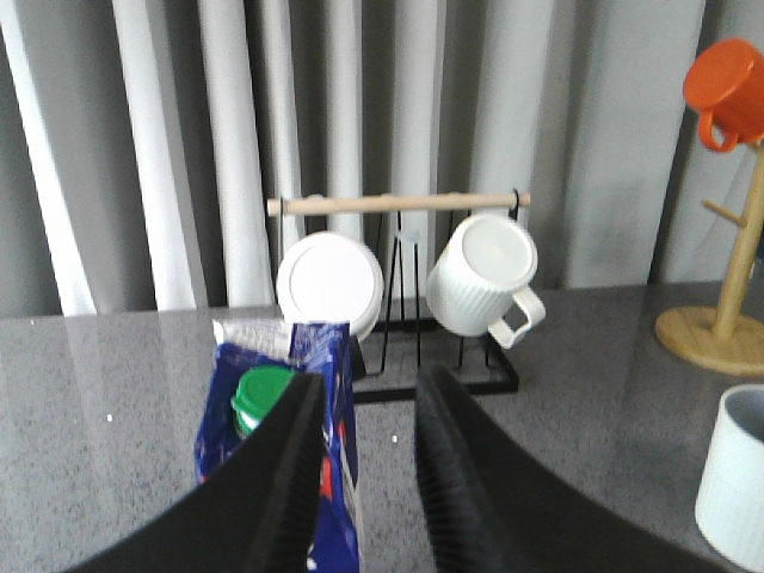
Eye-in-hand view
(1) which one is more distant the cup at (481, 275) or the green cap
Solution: cup
